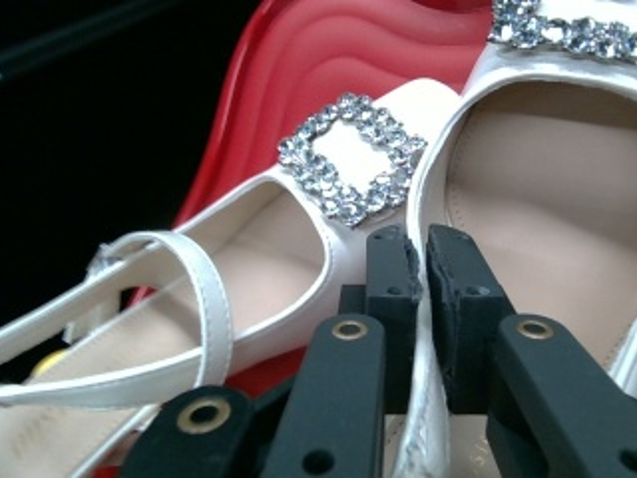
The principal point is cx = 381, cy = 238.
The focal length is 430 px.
Roughly where is the shoe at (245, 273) relative to the camera, in m? Use x right, y down, z forward for the axes and give x, y, z.
=> -0.059, 0.015, 0.189
how far is the rhinestone buckle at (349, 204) from the camera along each axis (x right, y down, z forward)? give three numbers in m.
=> -0.010, -0.011, 0.142
